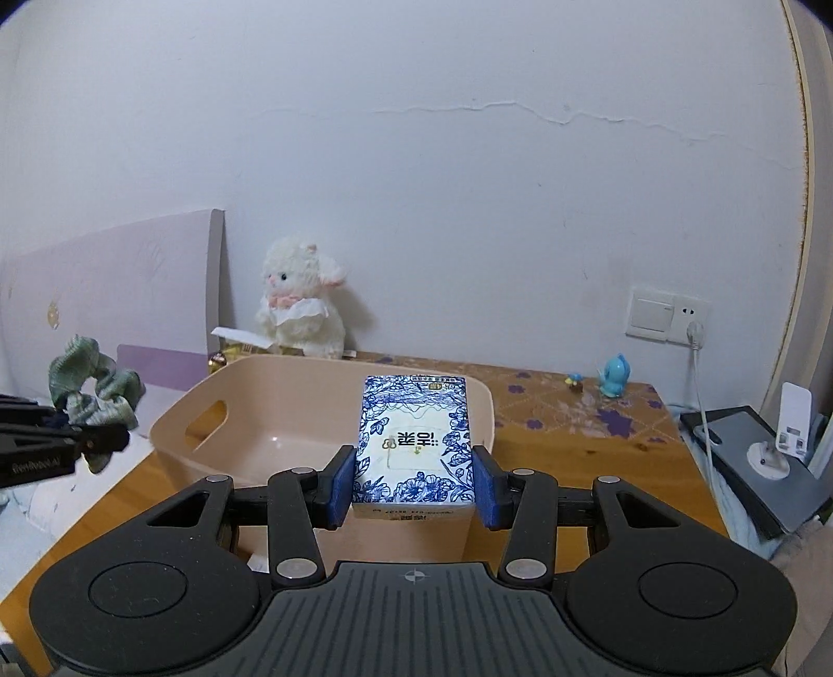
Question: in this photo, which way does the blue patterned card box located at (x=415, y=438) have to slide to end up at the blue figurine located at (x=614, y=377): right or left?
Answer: right

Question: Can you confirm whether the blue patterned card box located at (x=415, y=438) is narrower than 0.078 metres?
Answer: yes

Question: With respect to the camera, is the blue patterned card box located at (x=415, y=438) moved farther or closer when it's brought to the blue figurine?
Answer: farther

